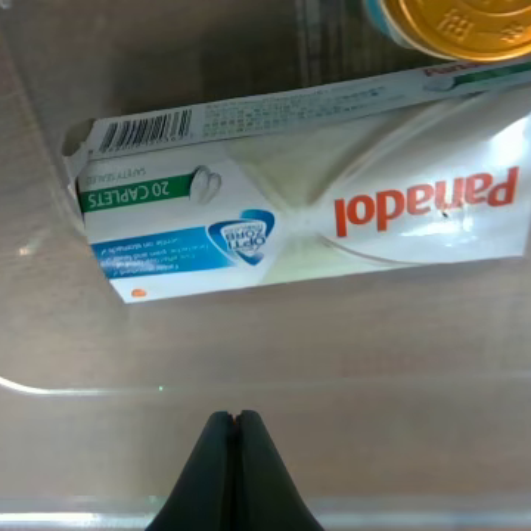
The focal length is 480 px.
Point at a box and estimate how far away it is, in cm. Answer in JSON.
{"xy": [362, 176], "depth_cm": 12.4}
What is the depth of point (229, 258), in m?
0.137
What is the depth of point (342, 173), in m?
0.124
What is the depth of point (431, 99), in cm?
12.0
